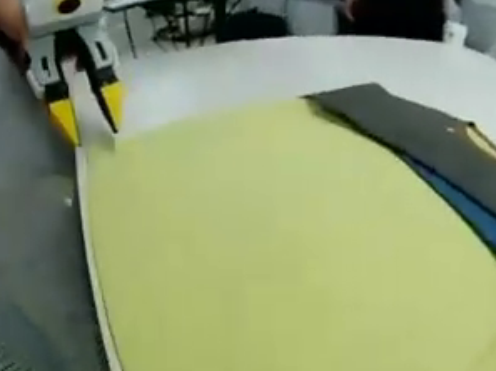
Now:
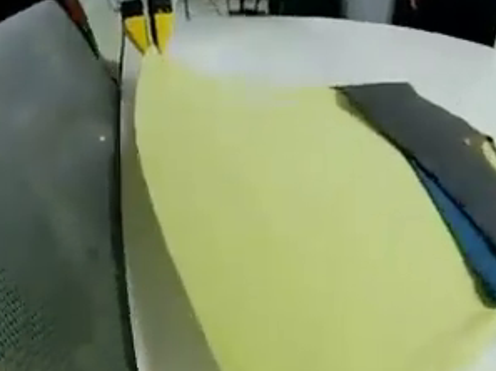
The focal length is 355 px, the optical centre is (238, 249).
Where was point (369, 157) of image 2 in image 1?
[360, 160]
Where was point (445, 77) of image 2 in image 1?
[409, 74]
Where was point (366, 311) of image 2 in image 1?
[406, 328]
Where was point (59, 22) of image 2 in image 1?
[2, 62]
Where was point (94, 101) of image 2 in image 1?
[46, 143]
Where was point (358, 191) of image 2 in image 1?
[358, 196]
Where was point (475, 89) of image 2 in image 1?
[441, 81]
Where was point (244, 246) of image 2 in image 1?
[245, 279]
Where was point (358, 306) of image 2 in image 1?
[395, 324]
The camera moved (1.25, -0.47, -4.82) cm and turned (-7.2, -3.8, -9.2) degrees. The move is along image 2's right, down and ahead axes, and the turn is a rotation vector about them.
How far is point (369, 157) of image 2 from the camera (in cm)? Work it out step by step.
In image 1: (360, 160)
Lens distortion: too large to triangulate
Depth ~ 32.7 cm
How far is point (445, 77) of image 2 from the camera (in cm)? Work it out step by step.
In image 1: (409, 74)
Lens distortion: too large to triangulate
Depth ~ 49.9 cm
